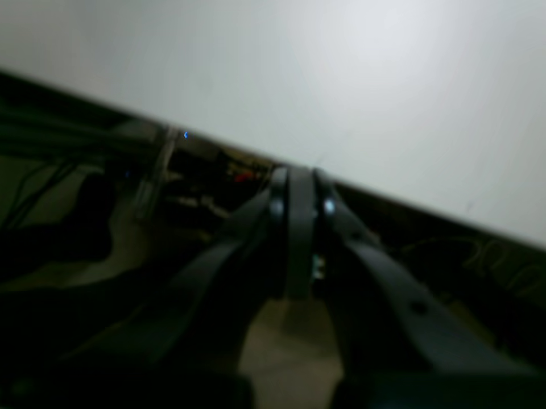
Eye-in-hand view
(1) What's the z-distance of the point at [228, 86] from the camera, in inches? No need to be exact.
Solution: 7 in
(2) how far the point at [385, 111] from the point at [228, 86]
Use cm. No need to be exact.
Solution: 9 cm
